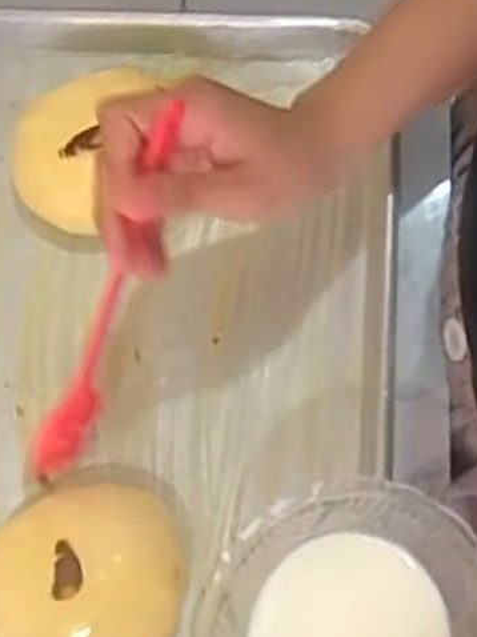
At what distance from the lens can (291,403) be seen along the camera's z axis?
49.9cm

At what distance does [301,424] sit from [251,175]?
0.149 m

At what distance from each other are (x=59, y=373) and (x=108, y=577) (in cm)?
10.4

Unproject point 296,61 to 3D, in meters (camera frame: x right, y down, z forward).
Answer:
(0.031, -0.141, 0.527)

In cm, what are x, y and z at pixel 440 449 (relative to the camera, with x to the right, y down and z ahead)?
(10.1, 6.5, 49.5)

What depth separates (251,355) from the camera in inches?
20.08

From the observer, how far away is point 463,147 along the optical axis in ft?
1.668

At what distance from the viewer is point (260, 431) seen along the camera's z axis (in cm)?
50.0

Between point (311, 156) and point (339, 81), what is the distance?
4.2 centimetres

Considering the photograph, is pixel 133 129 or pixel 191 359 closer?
pixel 133 129

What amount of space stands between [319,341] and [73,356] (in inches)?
4.95

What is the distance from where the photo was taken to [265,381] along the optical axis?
50.2 centimetres

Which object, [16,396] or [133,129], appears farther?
[16,396]

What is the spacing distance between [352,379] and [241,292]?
0.232 ft

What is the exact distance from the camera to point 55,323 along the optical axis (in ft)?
1.721

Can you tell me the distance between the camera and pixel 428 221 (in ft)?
1.659

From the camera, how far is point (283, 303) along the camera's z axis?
50.9cm

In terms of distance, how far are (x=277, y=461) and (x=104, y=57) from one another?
24.0cm

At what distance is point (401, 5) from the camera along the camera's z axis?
17.12 inches

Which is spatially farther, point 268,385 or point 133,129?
point 268,385

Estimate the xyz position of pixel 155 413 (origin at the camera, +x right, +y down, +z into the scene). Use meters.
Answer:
(-0.040, 0.045, 0.507)
